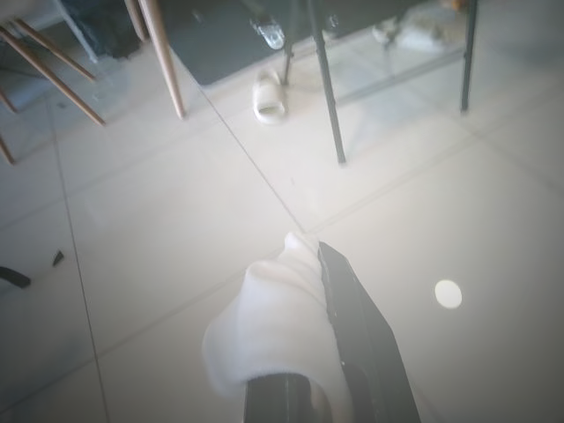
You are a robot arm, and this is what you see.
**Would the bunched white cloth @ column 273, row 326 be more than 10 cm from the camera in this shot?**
No

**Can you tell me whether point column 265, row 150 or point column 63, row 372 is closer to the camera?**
point column 63, row 372

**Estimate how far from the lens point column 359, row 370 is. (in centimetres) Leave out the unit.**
6.5

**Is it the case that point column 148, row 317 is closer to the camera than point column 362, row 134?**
Yes

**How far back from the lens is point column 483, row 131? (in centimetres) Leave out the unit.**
96.7

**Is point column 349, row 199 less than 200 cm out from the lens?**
Yes

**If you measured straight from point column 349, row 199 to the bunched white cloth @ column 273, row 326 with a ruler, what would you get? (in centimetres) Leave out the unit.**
87.9

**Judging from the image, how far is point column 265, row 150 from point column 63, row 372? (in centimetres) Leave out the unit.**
77.3

